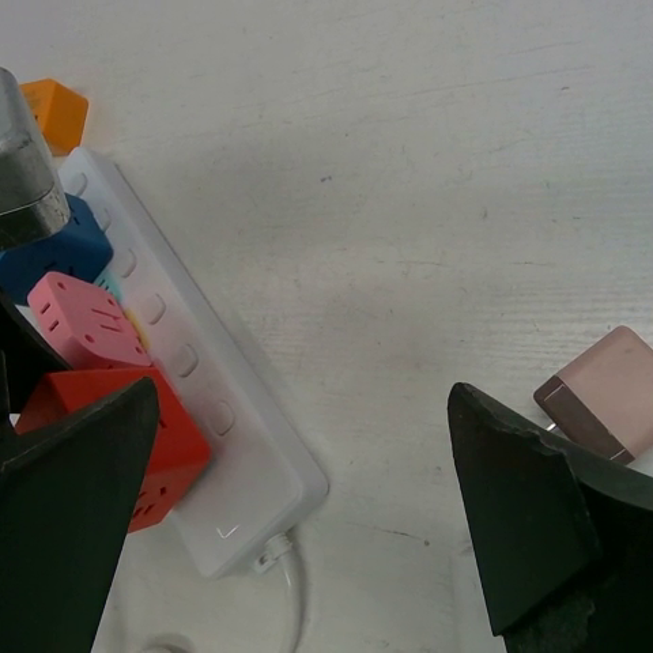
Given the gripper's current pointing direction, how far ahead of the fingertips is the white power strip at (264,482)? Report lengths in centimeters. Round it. 3 centimeters along the approach axis.
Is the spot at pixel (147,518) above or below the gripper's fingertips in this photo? The spot at pixel (147,518) appears below the gripper's fingertips in the photo.
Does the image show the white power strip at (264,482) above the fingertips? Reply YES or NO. NO.
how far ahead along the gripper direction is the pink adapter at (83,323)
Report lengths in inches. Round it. 4 inches or so.
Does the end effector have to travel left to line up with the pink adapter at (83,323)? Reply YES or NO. YES
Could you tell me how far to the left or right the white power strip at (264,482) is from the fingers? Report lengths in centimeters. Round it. Approximately 2 centimeters left.
